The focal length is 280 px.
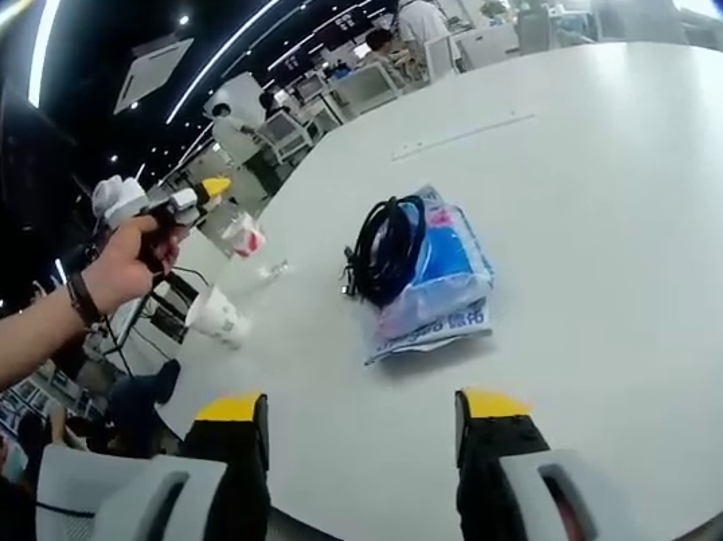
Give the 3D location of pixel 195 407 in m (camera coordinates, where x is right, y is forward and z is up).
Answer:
(-0.253, 0.343, -0.208)

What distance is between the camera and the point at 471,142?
40.7 centimetres

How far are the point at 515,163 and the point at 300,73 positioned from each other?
3566 mm

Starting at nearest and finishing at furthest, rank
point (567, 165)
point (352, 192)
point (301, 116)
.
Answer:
point (567, 165)
point (352, 192)
point (301, 116)

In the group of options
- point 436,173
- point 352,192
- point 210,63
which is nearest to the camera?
point 436,173

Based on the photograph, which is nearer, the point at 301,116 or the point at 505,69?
the point at 505,69

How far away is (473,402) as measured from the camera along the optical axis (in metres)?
0.092

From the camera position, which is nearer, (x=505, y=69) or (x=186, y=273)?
(x=505, y=69)

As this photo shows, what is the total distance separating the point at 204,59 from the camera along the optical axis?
2.962 m

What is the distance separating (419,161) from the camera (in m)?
0.456

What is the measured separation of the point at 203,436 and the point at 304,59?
3.772 m

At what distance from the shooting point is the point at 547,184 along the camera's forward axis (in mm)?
257

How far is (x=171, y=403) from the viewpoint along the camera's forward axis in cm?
39.4

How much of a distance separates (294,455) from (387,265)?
0.639ft

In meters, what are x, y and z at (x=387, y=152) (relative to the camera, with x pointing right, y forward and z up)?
(0.056, 0.567, 0.252)

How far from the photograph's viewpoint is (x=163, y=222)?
0.281 meters

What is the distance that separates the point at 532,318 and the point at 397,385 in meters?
0.117

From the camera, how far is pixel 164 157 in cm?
437.1

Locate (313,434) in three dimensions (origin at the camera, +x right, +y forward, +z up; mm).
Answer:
(-42, 217, -143)

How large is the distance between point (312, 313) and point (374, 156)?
0.409 metres

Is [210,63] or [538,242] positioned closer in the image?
[538,242]

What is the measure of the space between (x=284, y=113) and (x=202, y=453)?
10.031 ft

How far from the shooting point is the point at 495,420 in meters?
0.079
